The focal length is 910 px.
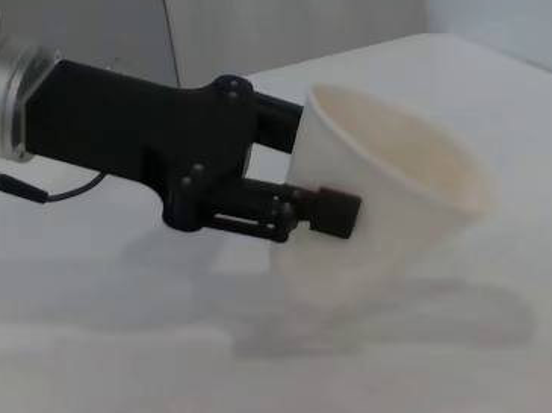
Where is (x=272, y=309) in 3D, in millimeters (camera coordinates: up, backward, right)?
(-52, -465, -2)

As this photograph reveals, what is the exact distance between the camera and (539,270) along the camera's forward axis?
0.477 m

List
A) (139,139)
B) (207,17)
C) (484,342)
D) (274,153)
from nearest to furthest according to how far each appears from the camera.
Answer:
(139,139), (484,342), (274,153), (207,17)

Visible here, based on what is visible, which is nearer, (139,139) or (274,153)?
(139,139)

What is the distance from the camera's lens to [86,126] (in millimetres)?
363

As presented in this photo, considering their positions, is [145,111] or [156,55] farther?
[156,55]

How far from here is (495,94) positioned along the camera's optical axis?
691 mm

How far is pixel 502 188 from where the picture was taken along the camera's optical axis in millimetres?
558

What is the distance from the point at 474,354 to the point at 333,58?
43.6 cm

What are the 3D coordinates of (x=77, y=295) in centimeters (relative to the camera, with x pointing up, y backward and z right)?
(-4.8, -49.3, -10.7)

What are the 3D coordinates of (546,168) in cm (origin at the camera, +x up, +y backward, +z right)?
(2.4, -57.4, 16.7)

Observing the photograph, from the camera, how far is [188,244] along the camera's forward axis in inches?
20.96

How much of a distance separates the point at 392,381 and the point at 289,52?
865mm

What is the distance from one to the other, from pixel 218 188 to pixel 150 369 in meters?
0.110

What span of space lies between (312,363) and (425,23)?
20.45 inches

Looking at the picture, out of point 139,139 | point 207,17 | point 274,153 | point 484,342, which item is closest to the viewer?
point 139,139

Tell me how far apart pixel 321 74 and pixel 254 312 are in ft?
1.158

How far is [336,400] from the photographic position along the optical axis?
1.308 feet

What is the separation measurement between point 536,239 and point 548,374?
0.116 meters

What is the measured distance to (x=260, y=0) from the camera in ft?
4.108

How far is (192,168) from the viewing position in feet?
1.180

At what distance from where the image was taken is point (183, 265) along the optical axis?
1.678ft

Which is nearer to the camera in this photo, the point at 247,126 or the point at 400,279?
the point at 247,126
